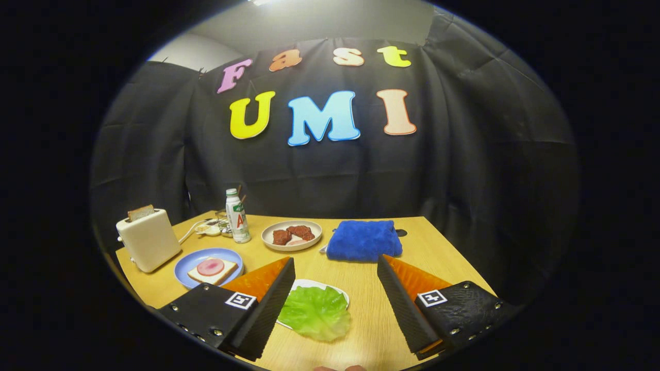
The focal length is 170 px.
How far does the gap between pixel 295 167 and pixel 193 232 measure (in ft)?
2.026

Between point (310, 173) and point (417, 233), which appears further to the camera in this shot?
point (310, 173)

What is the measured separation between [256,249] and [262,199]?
1.469 feet

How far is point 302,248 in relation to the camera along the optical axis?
45.7 centimetres

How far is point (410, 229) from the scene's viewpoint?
56.4cm

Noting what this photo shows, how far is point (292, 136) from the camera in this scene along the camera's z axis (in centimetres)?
78.6

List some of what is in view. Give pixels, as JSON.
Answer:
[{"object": "white tray", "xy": [343, 293]}]

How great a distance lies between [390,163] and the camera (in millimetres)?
753

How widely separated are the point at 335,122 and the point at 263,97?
0.491 metres

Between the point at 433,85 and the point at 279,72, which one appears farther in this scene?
the point at 279,72

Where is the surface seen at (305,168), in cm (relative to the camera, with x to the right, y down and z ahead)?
(-14.3, -13.3, 80.3)

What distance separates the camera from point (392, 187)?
773 millimetres

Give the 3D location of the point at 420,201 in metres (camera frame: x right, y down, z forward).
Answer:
(0.433, 0.053, 0.780)

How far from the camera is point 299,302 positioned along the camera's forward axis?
0.221m

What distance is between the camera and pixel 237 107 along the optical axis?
31.09 inches

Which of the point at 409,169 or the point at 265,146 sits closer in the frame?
the point at 409,169

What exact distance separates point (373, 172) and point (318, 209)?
0.336 m

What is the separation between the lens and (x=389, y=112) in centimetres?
70.8
